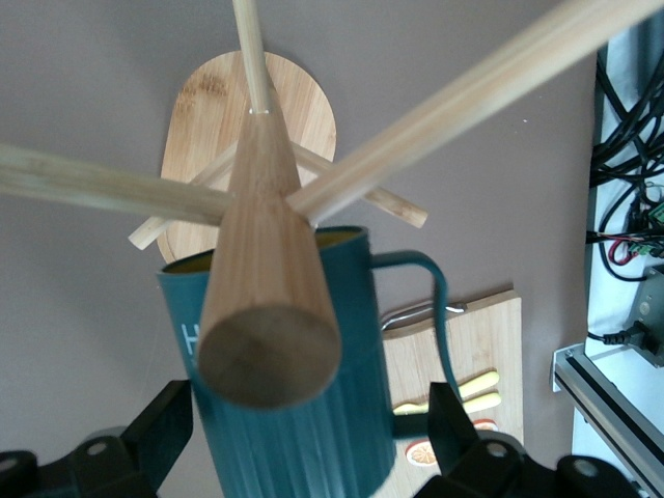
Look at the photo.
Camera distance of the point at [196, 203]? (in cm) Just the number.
9.9
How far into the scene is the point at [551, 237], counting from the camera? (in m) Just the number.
0.428
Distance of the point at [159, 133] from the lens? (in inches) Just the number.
12.4
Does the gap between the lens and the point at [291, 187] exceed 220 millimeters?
No
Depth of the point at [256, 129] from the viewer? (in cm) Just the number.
16.2
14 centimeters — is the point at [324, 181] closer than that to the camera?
Yes
